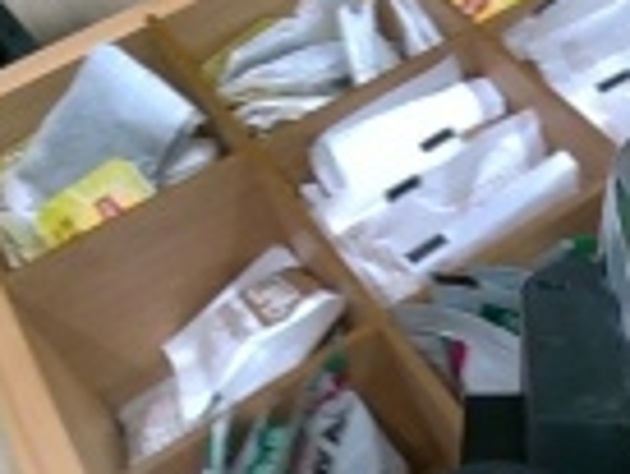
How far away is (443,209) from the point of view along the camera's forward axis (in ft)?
0.830

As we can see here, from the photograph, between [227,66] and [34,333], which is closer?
[34,333]

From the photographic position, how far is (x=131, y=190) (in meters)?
0.286

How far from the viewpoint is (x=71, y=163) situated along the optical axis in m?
0.297

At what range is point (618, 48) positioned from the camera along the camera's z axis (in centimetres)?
28.5

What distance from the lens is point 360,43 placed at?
11.45 inches

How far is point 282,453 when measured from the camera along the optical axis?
200mm

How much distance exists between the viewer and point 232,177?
269 millimetres

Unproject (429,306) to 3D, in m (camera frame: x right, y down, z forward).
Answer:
(0.025, 0.015, 0.215)

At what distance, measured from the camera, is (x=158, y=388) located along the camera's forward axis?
300mm

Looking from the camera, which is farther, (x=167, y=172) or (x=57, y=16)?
(x=57, y=16)

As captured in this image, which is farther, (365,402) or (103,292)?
(103,292)

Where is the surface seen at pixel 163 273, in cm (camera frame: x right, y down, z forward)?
(-3.8, 1.0, 27.8)

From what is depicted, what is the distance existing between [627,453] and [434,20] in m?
0.229

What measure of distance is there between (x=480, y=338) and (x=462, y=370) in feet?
0.037

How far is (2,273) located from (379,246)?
93 millimetres

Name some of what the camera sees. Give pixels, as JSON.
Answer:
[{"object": "tea bag packet", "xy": [627, 213]}]
